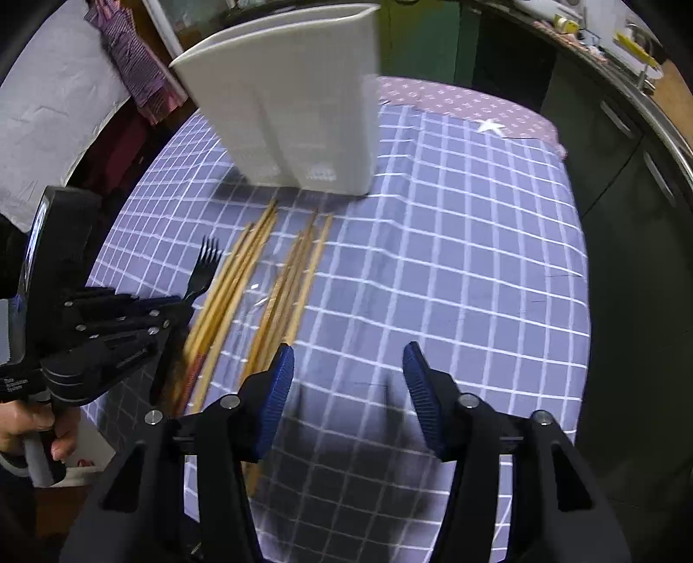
Prompt: Need to know if the surface at (402, 441) is further from the camera than the surface at (148, 202).
Response: Nope.

Prompt: At what distance from the camera does the surface at (505, 341) appear? In centimeters, please. Leave out the unit.
Response: 16.9

Prompt: How far from the camera would you say the surface at (525, 147) is? In centimeters, please. Leave out the unit.
Response: 23.4

Prompt: Which is nearer to the camera, would you say: the surface at (241, 108) or the surface at (292, 79)?
Response: surface at (292, 79)

Prompt: Depth estimate for the surface at (504, 267), please. In centimeters, please. Leave out the unit.
Response: 18.9

Prompt: Find the real distance, not the image one, between the surface at (241, 108) and the surface at (525, 147). In centimeters, please. Leave out the unit.
Response: 30.7

